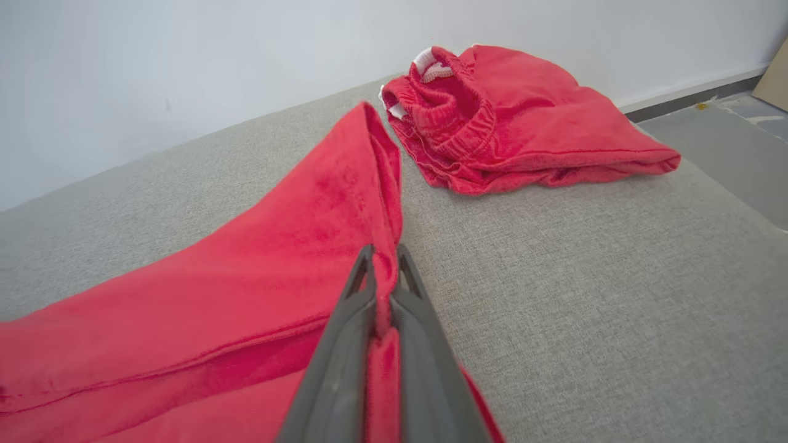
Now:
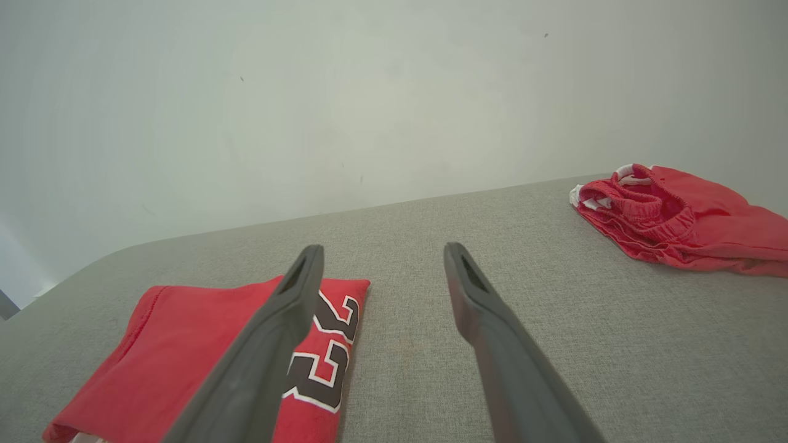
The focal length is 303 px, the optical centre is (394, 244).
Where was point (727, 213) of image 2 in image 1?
[550, 102]
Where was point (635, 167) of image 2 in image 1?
[435, 52]
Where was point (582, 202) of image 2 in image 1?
[389, 109]
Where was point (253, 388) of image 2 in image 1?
on the gripper
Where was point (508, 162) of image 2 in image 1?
[348, 56]
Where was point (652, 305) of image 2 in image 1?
[436, 255]
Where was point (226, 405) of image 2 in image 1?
on the gripper
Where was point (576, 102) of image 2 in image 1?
out of view
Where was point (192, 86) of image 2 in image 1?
out of view
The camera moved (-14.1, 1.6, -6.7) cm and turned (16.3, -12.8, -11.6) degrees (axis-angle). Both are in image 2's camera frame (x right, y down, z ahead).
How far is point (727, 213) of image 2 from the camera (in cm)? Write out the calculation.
Same point in image 1: (550, 102)
Lens distortion: too large to triangulate
Estimated depth ~ 27.4 cm
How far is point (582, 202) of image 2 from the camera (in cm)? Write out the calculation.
Same point in image 1: (389, 109)
Lens distortion: small
Without the rotation = (389, 109) rotated by (-16.3, 12.8, 11.6) degrees = (473, 209)
Disparity in x = 473 - 582 = -109 px
Pixels from centre = 473 - 394 = 79 px
Depth = (focal length * move right - pixels from centre * move ahead) / disparity = (303 * (-14.1) - 79 * (-6.7)) / (-109) = (-4272.3 - (-529.3)) / (-109) = -3743 / (-109) = 34.3 cm
